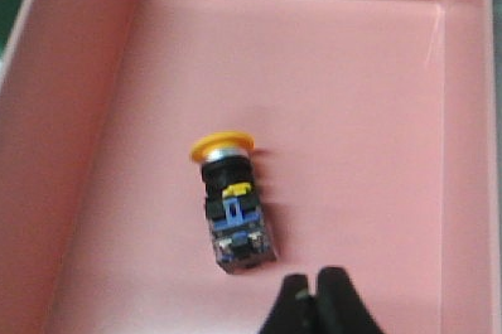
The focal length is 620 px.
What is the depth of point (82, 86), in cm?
37.9
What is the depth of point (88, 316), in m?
0.345
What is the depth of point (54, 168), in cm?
35.3
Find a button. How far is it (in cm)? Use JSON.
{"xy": [232, 206], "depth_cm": 33.3}
